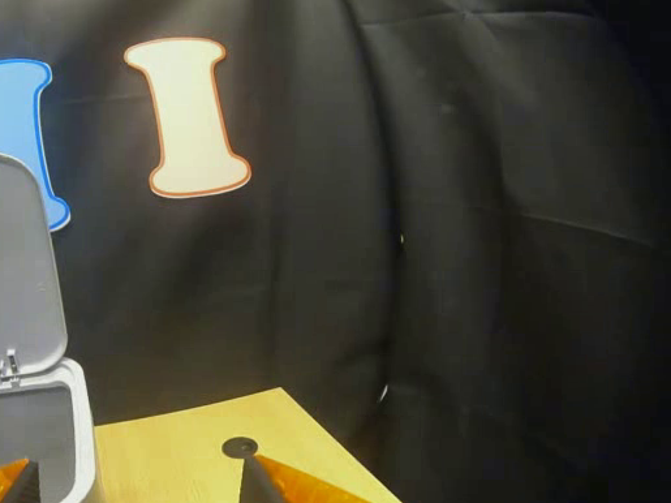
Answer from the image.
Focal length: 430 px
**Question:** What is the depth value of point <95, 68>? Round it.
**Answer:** 48 centimeters.

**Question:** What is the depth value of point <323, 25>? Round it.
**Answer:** 74 centimeters.

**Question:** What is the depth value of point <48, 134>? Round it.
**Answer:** 45 centimeters.

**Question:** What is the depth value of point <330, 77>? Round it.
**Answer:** 74 centimeters.

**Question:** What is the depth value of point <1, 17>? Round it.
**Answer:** 37 centimeters.

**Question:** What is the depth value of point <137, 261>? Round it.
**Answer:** 56 centimeters.

